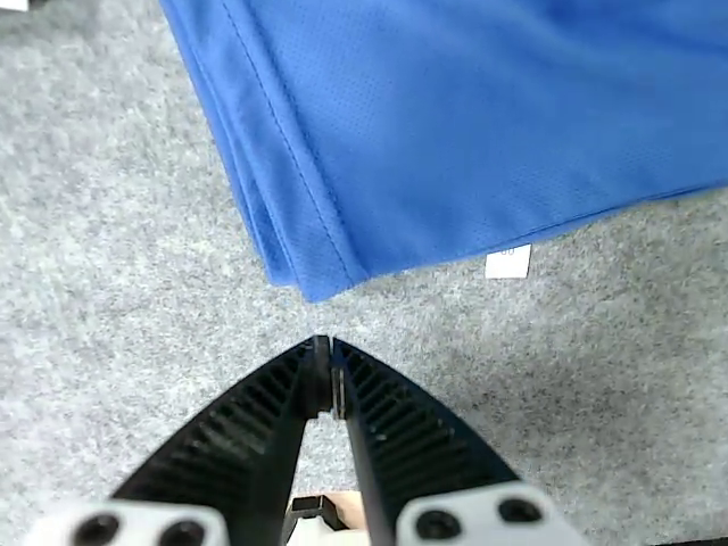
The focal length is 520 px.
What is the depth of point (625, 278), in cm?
17.3
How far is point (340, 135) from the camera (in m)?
0.158
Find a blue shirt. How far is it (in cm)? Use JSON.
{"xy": [455, 114], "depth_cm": 15.4}
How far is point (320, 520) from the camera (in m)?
0.213
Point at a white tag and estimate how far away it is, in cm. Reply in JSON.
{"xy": [509, 262], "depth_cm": 17.2}
